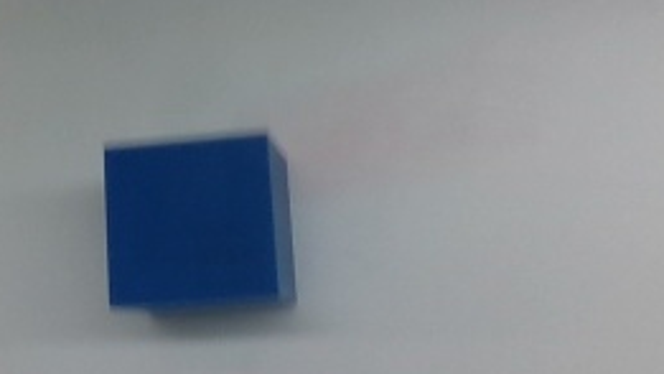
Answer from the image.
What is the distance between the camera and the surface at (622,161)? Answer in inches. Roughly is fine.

15

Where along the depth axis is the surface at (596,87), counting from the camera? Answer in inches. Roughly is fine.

15

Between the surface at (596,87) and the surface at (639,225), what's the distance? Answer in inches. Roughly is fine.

2

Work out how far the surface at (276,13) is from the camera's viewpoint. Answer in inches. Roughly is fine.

16

